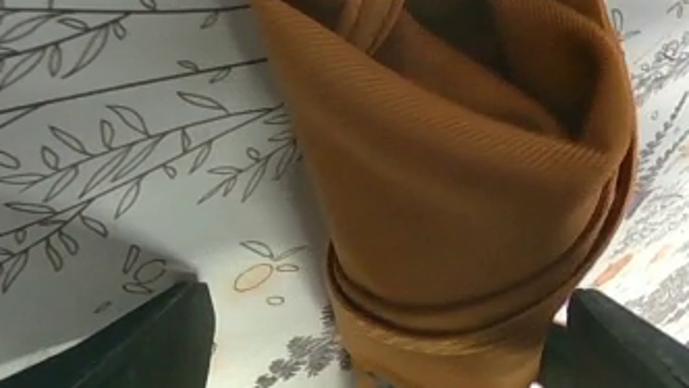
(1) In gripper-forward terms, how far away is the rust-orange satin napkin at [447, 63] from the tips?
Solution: 5 mm
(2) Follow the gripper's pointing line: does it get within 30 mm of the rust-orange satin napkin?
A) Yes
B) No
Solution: B
